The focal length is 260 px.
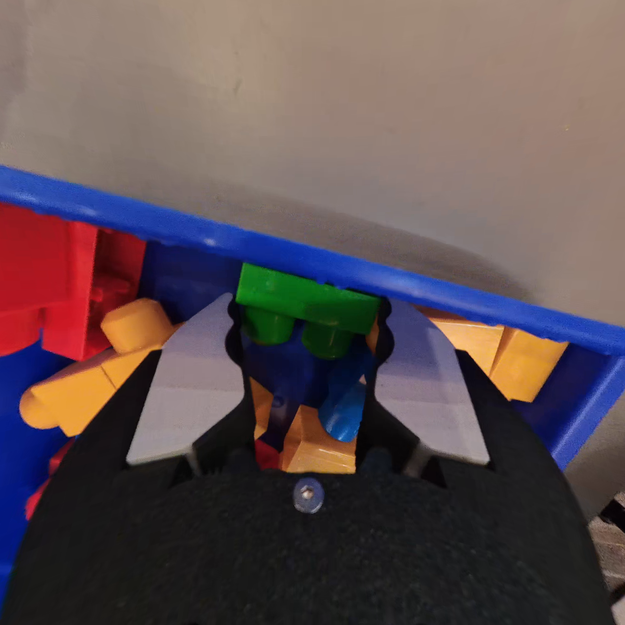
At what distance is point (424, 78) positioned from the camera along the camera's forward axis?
0.120 m

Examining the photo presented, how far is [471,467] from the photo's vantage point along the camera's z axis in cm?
5.7

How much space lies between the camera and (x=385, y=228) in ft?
0.464

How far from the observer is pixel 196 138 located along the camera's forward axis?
124mm

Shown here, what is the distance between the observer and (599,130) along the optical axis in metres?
0.130

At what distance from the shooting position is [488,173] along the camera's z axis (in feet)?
0.441

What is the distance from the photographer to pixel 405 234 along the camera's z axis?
0.469 feet

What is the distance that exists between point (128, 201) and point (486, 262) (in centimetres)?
16.8

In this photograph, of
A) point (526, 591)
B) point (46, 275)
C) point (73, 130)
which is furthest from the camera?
point (73, 130)

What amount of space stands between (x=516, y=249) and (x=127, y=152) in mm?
209

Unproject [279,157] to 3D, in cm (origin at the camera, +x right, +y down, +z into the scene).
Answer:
(-1.6, -7.6, 12.8)

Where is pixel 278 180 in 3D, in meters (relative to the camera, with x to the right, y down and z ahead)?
(-0.017, -0.066, 0.132)

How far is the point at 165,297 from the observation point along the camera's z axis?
0.480 feet

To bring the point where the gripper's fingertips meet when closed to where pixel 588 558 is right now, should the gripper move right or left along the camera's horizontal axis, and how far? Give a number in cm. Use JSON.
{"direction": "right", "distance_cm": 4.8}

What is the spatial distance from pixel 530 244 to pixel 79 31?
0.776ft

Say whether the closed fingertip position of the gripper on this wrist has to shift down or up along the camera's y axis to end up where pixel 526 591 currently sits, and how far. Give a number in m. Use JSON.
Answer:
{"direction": "down", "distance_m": 0.051}

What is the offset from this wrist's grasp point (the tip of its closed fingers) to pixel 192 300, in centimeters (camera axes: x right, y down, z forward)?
(-6.7, 0.3, 0.4)

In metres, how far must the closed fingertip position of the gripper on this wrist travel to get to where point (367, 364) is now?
0.047

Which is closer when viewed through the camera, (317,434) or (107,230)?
(107,230)

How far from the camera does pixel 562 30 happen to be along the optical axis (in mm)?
116

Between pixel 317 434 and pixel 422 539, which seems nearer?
pixel 422 539

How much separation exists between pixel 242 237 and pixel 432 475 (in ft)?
0.236

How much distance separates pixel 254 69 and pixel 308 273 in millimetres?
110

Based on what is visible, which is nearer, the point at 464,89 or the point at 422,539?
the point at 422,539

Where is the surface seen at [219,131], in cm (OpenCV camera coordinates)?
(-4.4, -8.6, 12.4)

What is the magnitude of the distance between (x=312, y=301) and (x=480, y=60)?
134 mm

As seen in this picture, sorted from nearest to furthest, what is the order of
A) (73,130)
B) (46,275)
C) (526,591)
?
(526,591) → (46,275) → (73,130)
